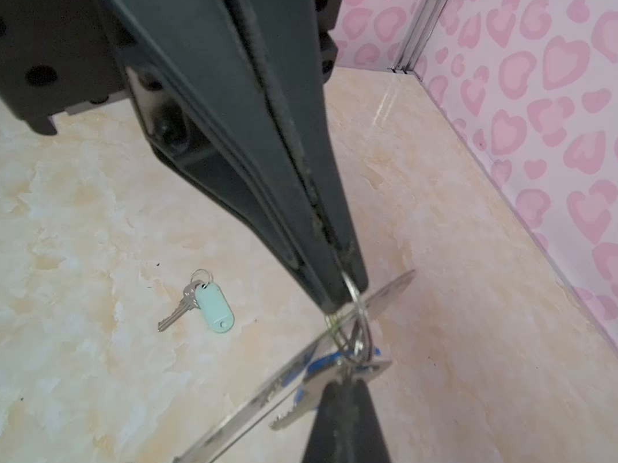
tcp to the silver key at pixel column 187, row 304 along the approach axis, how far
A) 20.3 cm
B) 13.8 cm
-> A
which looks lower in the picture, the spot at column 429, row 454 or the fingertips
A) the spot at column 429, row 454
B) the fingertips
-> A
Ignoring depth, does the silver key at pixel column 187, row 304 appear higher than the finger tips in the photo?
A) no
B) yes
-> B
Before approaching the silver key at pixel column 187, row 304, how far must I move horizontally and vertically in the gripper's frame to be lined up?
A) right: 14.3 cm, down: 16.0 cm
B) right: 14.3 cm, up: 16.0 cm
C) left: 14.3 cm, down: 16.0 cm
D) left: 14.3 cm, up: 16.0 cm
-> C
